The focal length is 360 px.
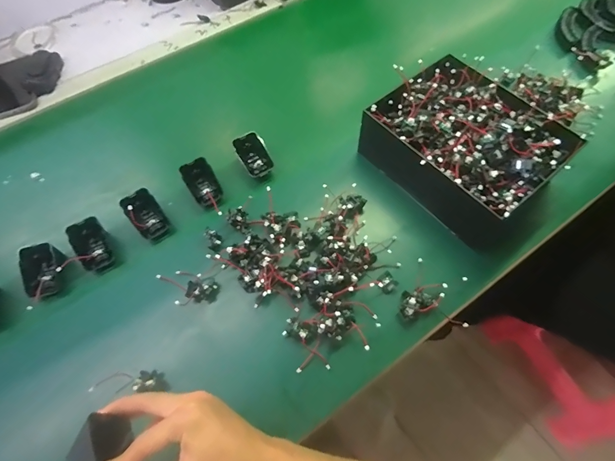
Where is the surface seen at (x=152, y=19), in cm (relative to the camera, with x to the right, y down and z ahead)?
(-34.3, -46.6, 78.8)

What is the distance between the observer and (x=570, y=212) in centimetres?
50.1

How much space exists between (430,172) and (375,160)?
95mm

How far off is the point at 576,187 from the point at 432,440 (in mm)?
778

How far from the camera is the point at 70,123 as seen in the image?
2.065 ft

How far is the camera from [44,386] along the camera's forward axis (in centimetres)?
45.5

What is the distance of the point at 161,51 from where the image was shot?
0.723 m

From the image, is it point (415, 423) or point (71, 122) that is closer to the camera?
point (71, 122)

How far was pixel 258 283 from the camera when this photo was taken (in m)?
0.447

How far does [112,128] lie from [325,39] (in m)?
0.457

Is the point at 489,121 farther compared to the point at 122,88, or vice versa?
the point at 122,88

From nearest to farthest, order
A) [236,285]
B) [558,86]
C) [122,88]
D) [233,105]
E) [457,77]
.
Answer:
[236,285] → [457,77] → [558,86] → [122,88] → [233,105]

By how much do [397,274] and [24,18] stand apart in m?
0.991

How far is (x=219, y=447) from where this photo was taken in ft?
0.924

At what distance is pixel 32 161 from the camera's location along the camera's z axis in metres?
0.594

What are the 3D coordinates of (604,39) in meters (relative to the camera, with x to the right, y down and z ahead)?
(0.543, -0.348, 0.653)

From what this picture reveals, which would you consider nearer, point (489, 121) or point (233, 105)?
point (489, 121)

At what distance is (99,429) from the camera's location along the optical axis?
0.304 m

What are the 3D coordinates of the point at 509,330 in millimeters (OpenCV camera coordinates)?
(589, 293, 1041)

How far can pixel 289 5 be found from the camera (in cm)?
76.0

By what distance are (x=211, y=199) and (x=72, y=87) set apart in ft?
1.340

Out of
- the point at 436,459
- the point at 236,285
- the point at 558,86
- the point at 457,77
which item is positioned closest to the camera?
the point at 236,285

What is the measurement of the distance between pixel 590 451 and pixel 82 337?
56.86 inches
